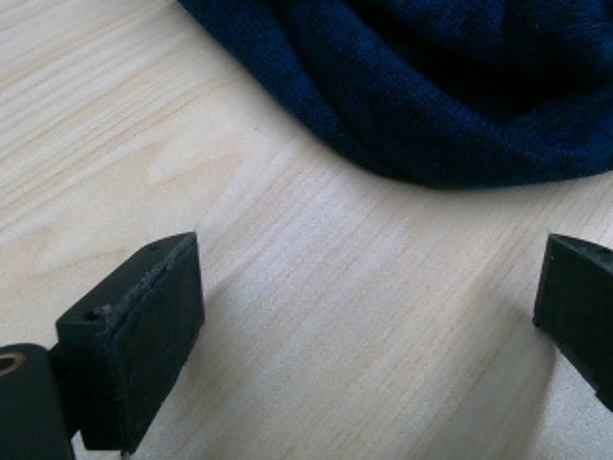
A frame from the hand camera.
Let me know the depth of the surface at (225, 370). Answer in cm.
9.9

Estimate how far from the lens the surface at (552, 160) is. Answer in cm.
11.1

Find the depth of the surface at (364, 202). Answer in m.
0.119

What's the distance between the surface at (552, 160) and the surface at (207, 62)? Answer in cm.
11.7

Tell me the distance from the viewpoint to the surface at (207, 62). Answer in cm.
14.8

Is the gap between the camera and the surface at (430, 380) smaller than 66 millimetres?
No.

